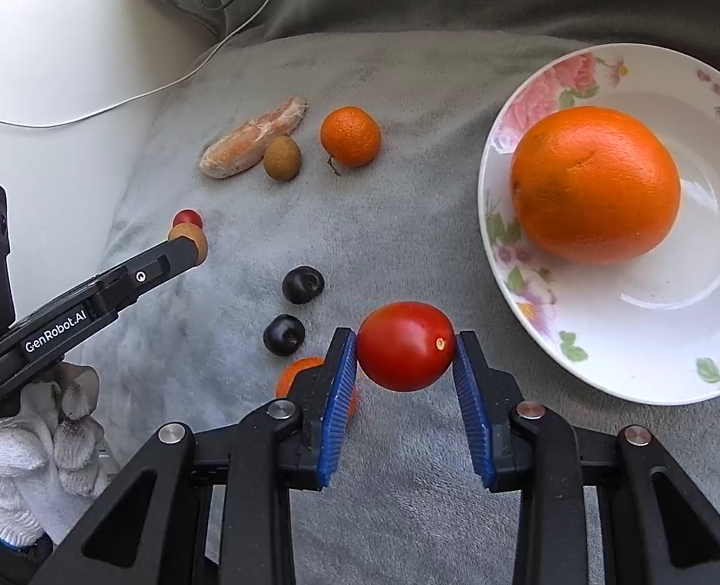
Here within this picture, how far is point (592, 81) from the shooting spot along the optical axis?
137 millimetres

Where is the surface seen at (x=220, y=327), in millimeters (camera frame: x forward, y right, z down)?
(242, -97, 26)

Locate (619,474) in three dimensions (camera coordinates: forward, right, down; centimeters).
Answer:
(5.9, 5.5, 4.4)

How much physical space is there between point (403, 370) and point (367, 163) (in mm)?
139

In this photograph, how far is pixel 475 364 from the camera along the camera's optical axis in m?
0.099

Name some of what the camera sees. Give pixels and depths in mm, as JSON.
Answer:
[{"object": "glossy red tomato", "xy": [406, 346], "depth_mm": 111}]

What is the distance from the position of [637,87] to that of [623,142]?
0.087 m

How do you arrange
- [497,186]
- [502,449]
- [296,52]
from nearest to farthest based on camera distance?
[502,449] < [497,186] < [296,52]

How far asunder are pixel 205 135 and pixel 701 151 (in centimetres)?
38.0

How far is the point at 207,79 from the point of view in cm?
32.5

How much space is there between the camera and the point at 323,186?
22.5 cm

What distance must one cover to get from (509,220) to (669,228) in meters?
0.071

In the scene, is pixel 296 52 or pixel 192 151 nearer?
pixel 296 52

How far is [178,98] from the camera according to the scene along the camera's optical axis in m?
0.342

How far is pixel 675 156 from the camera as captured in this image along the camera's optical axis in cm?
12.7

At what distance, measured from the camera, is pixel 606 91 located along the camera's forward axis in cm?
13.6

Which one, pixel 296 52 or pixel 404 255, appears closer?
pixel 404 255

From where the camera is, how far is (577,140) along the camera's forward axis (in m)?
0.098
